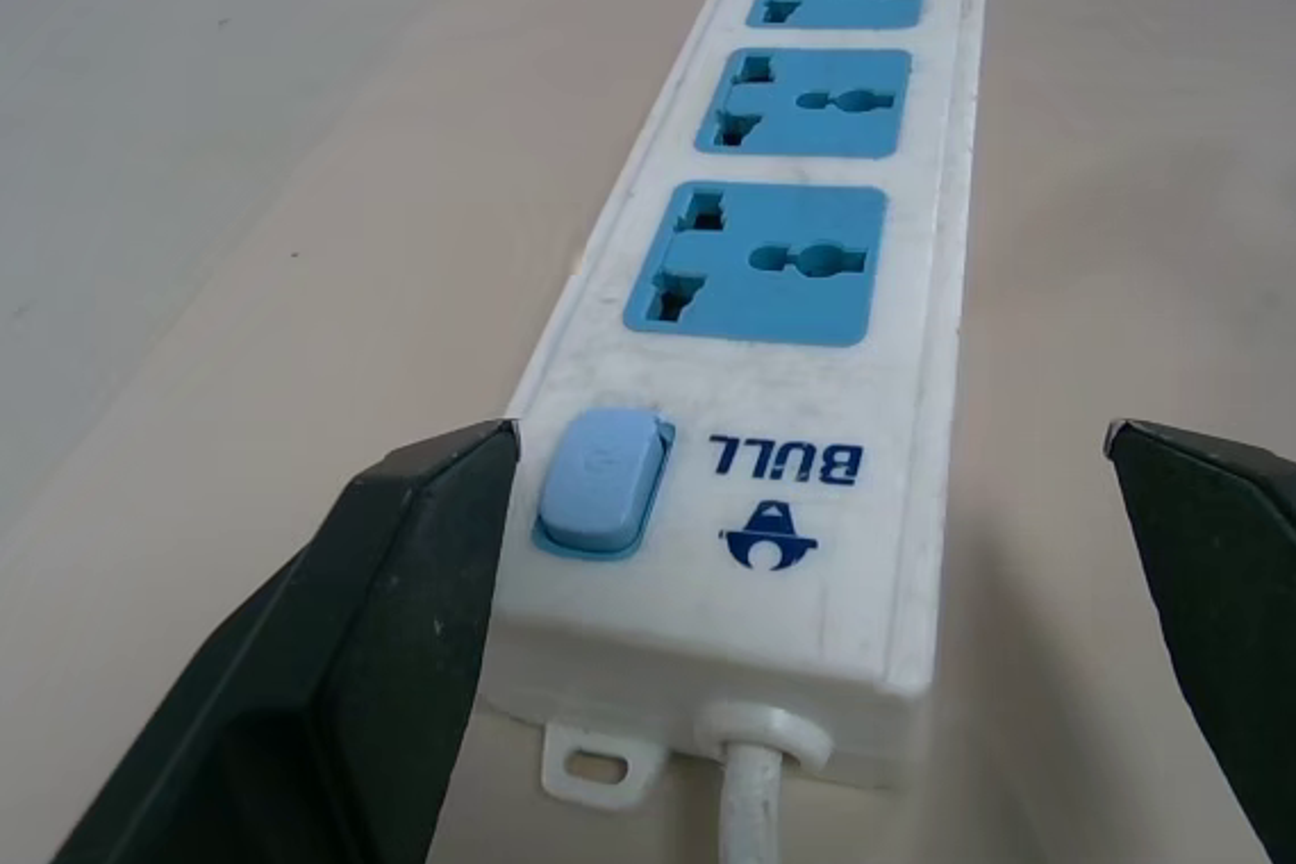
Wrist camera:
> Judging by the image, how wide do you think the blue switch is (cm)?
1.2
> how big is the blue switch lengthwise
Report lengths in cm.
1.8
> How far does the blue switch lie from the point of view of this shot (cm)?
9.8
